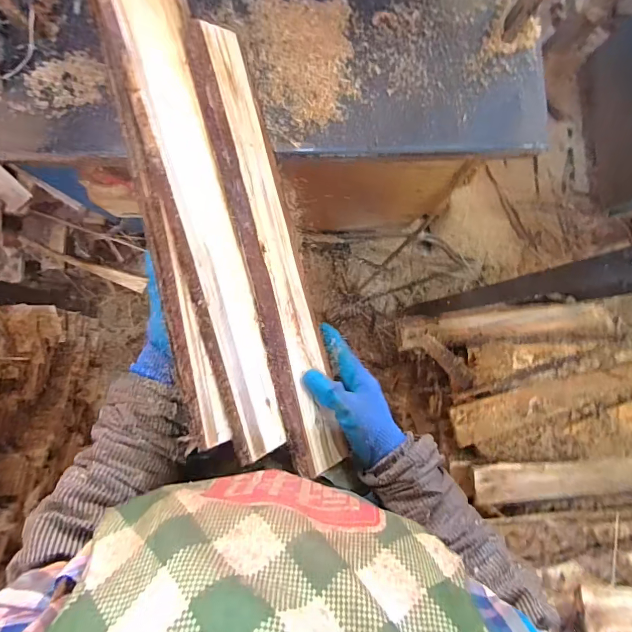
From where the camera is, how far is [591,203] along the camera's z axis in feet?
4.53

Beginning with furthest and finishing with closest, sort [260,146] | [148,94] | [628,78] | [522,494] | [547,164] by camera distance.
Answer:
[547,164]
[628,78]
[522,494]
[260,146]
[148,94]

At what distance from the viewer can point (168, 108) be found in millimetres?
410

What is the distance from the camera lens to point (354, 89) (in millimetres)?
493

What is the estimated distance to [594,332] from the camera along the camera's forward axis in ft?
3.15

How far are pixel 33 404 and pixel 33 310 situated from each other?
0.21 m

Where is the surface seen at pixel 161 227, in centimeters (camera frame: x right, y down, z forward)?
(-15.4, -8.9, 40.0)

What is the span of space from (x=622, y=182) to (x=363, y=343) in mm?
1029

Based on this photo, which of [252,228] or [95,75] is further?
[95,75]

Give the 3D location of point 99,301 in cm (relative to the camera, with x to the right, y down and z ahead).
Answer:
(-68.3, -5.1, 129.3)

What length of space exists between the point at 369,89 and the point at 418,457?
1.477 ft

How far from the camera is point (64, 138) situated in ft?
1.58

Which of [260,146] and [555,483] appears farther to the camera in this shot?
[555,483]

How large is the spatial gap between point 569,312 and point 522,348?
19.9 centimetres

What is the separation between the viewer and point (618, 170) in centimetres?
125.4

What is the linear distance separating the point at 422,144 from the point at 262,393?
0.37m

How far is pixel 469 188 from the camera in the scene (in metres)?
1.25

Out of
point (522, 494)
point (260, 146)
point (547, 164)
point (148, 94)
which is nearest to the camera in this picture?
point (148, 94)

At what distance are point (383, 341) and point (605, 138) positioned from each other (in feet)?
3.46

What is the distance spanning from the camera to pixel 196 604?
20.3 centimetres

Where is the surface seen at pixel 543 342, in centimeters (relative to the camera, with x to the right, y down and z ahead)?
(54.8, 6.2, 92.3)

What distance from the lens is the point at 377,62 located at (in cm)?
49.4

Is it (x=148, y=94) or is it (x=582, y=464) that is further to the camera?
(x=582, y=464)
